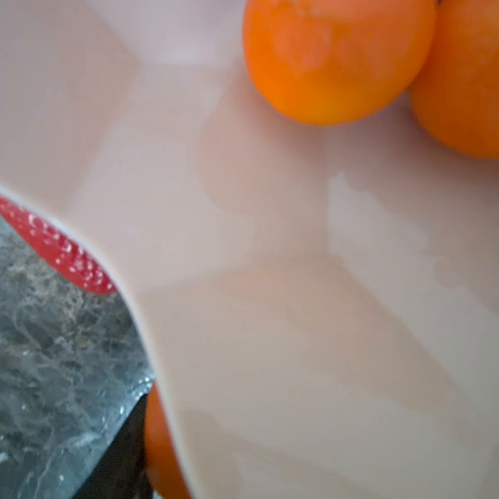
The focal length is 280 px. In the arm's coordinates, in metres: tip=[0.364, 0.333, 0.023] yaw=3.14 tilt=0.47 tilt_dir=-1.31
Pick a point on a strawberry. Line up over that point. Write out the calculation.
Strawberry: pixel (54, 246)
Where the gripper would land: (219, 392)
Offset right in the picture ≈ -0.045 m
Offset up in the picture ≈ 0.051 m
Picture right, in the arm's axes = (cos(yaw), sin(yaw)) = (cos(3.14), sin(3.14)) = (-1.000, 0.002)
Picture up, in the arm's axes = (-sin(yaw), cos(yaw)) = (-0.002, -1.000)
Move = offset right × picture right + offset up × picture up = -0.045 × (-1.000, 0.002) + 0.051 × (-0.002, -1.000) = (0.045, -0.051) m
Target = tip + move = (0.364, 0.333) + (0.045, -0.051) = (0.409, 0.282) m
Length of the move = √(0.045² + (-0.051)²) = 0.068 m
Lined up before the move (within 0.02 m)? 0.068 ≥ 0.02, so no
